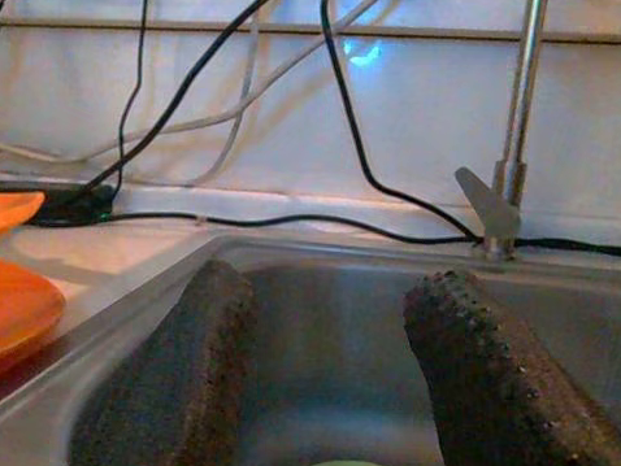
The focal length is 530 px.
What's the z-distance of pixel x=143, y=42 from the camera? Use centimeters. 54.2 cm
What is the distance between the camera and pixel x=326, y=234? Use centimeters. 54.0 cm
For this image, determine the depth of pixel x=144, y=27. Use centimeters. 51.9 cm
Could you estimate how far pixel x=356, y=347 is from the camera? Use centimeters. 46.7 cm
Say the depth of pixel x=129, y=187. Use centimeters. 57.3 cm
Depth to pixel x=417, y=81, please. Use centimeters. 51.1 cm
